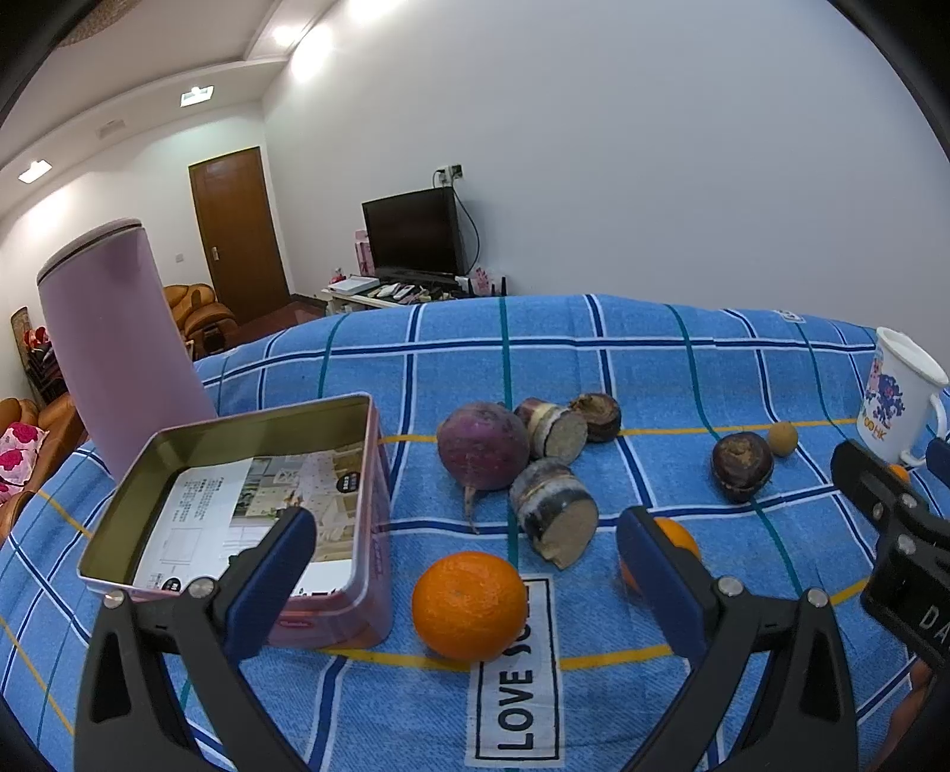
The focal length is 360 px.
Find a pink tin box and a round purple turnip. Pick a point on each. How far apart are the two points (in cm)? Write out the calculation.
Pink tin box: at (351, 614), depth ≈ 12.1 cm
Round purple turnip: at (483, 440), depth ≈ 19.1 cm
Gap across the image ≈ 8.3 cm
Depth gap = 19.1 − 12.1 = 7.0 cm
Straight-line distance = √(gap across the image² + depth gap²) = √(8.3² + 7.0²) = 10.9 cm
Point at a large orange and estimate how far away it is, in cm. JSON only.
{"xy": [469, 601], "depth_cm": 12.0}
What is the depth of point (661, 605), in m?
0.071
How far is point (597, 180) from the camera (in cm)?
109.3
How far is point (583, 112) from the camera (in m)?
0.966
